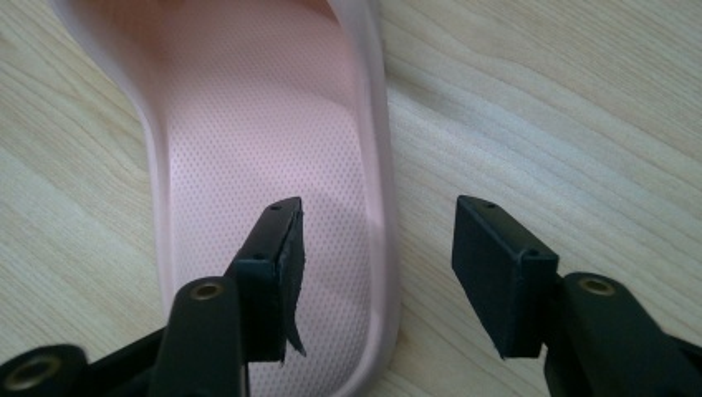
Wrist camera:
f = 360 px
How far is the spot at pixel (197, 58) from the spot at pixel (360, 38)? Answer in millimetres. Reply in plain English.
Straight-line distance, the spot at pixel (197, 58) to the spot at pixel (360, 38): 69 mm.
Need depth of the spot at pixel (360, 38) from the camera. Answer in millimetres. Answer in a sentence.
Looking through the camera, the spot at pixel (360, 38) is about 114 mm away.
Depth to the spot at pixel (174, 262), please. Answer in millimetres. Answer in a sentence.
The z-distance from the camera to the spot at pixel (174, 262) is 126 mm.
What depth does the camera see the spot at pixel (439, 358) at? Answer in millimetres. Answer in a sentence.
The spot at pixel (439, 358) lies at roughly 143 mm from the camera.
what depth is the spot at pixel (197, 58) at
Answer in millimetres. Answer in a sentence.
The distance from the camera to the spot at pixel (197, 58) is 142 mm.
How far into the scene is the spot at pixel (365, 189), counting from the camera? Answer in millimetres. Answer in a sentence.
The spot at pixel (365, 189) is at a depth of 127 mm.
Which one is less deep in the scene, the spot at pixel (457, 351) or the spot at pixel (176, 308)? Answer in a sentence.
From the camera's viewpoint, the closer of the spot at pixel (457, 351) and the spot at pixel (176, 308) is the spot at pixel (176, 308).
